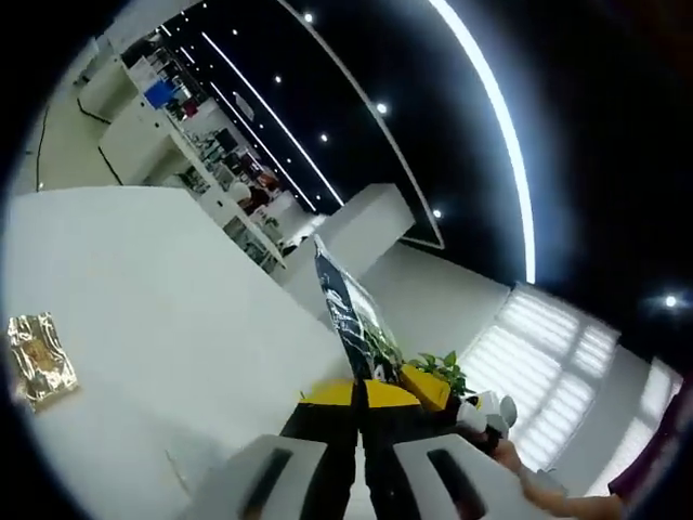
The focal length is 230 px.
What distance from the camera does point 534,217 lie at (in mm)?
1597

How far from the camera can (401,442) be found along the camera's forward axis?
0.060 m

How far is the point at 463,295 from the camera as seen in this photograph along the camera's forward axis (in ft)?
9.457

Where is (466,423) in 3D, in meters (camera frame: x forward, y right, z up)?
(0.143, 0.090, -0.121)

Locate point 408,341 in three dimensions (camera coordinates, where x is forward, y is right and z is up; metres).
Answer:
(2.840, 0.678, -0.864)

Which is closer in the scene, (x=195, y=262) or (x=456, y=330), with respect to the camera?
(x=195, y=262)

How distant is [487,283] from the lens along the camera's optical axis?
279.3 centimetres

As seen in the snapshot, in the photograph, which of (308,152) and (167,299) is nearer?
(167,299)

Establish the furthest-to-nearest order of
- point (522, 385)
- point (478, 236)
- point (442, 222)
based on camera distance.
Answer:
point (442, 222) > point (478, 236) > point (522, 385)

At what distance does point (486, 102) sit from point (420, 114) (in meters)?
0.807

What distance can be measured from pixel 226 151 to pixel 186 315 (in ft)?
18.371

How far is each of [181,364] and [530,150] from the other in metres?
2.260

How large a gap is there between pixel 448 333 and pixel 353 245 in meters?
1.680

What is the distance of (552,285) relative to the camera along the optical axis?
6.772ft

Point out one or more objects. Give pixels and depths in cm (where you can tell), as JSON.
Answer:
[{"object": "white table", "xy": [162, 282], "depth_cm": 22.9}, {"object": "dark sheet-mask packet", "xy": [338, 298]}, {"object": "small clear sachet", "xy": [174, 468]}, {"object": "gold foil sachet", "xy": [39, 359]}]

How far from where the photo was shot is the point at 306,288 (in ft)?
9.620

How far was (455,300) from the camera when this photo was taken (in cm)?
289.9

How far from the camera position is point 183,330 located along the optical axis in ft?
0.685
